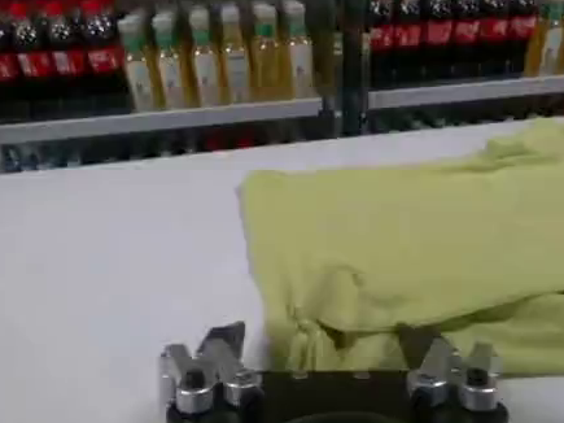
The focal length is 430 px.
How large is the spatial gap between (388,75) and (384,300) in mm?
892

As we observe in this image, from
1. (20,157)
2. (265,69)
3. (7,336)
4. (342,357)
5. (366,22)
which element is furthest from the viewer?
(20,157)

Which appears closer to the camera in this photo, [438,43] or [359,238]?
[359,238]

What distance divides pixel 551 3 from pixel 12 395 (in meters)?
1.260

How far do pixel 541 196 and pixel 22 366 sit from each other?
41.5cm

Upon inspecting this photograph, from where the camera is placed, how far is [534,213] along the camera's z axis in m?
0.354

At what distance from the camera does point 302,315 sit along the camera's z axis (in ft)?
0.845

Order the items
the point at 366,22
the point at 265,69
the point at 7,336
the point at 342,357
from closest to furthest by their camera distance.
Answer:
the point at 342,357 → the point at 7,336 → the point at 366,22 → the point at 265,69

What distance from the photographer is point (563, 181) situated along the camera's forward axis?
40.1 cm

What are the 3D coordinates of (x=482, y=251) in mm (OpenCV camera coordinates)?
(149, 29, 310)

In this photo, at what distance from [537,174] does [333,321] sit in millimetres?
293

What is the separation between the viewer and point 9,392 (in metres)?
0.221

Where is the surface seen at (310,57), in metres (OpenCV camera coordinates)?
(0.067, -0.354, 0.997)

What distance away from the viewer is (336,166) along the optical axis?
0.462m

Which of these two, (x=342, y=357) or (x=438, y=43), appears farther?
(x=438, y=43)

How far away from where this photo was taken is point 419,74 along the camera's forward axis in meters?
1.052

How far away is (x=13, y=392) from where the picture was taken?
22.1 centimetres

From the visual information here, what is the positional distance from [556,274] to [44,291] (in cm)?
34.8

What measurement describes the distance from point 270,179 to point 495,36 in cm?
88.6

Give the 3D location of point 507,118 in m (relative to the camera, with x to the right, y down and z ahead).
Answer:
(0.671, -0.275, 1.253)

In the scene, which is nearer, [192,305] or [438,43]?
[192,305]

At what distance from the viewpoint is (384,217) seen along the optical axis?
1.188 feet

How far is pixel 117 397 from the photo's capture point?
21.3 cm
